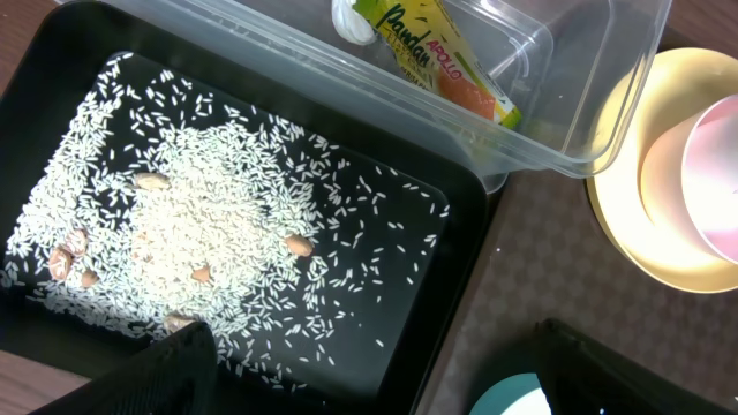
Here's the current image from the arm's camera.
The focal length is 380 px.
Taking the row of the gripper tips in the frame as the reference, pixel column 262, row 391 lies below it.
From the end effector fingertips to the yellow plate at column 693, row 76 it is 34.6cm.
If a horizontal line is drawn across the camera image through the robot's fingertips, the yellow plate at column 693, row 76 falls above it.
